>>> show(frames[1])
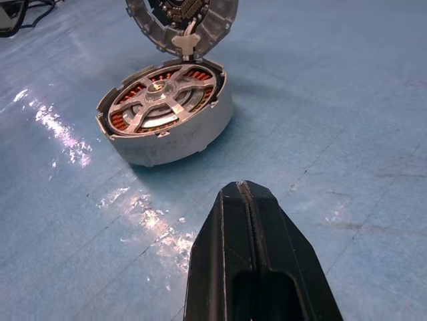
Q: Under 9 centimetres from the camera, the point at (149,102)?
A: no
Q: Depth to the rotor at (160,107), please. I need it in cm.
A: around 17.9 centimetres
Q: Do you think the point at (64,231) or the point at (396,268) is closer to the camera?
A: the point at (396,268)
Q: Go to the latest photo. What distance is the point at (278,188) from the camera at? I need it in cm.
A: around 14.7 centimetres
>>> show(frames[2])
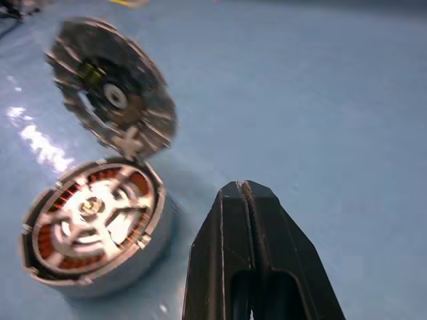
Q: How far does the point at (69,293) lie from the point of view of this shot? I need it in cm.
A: around 15.6 centimetres
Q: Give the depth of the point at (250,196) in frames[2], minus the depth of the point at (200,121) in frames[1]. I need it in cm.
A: -7.8 centimetres
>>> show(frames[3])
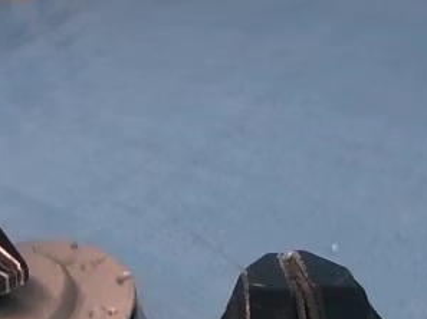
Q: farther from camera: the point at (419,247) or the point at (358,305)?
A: the point at (419,247)
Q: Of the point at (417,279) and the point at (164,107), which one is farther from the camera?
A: the point at (164,107)
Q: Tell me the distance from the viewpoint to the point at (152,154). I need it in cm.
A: around 34.6 centimetres
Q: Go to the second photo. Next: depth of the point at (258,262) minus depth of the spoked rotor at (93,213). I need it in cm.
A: around -11.4 centimetres
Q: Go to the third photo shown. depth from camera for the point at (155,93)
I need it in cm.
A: around 41.5 centimetres
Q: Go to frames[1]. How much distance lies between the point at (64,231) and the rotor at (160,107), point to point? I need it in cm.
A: around 10.1 centimetres
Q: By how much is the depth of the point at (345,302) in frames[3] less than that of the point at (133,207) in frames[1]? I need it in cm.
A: 8.7 centimetres
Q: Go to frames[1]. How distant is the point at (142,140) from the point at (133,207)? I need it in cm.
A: around 4.2 centimetres
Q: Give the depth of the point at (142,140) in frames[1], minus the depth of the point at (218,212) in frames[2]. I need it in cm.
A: 8.3 centimetres
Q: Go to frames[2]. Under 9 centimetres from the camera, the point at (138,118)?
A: no
